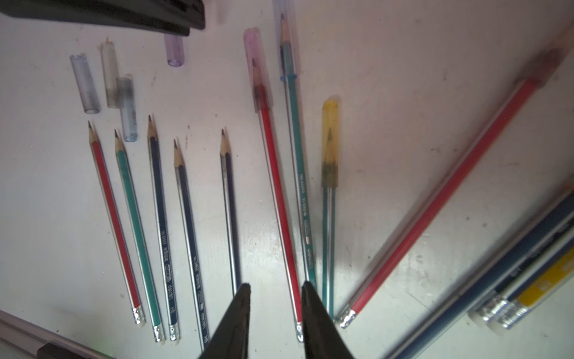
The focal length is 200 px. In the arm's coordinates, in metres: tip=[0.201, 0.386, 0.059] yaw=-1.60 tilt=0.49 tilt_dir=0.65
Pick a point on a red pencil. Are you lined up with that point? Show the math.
Red pencil: at (447, 188)
Spot straight below the gripper: (299, 251)
Gap right in the picture ≈ 0.080 m
Gap up in the picture ≈ 0.045 m
Picture right, in the arm's axes = (cos(yaw), sin(yaw)) = (cos(-1.60), sin(-1.60)) = (-0.029, -1.000)
Picture up, in the arm's axes = (-sin(yaw), cos(yaw)) = (1.000, -0.029)
Move = gap right × picture right + gap up × picture up = 0.080 × (-0.029, -1.000) + 0.045 × (1.000, -0.029) = (0.043, -0.081) m
New position = tip + move = (0.201, 0.386) + (0.043, -0.081) = (0.244, 0.305) m
Length of the move = √(0.043² + (-0.081)²) = 0.092 m
Lined up (within 0.02 m)? 0.092 ≥ 0.02, so no
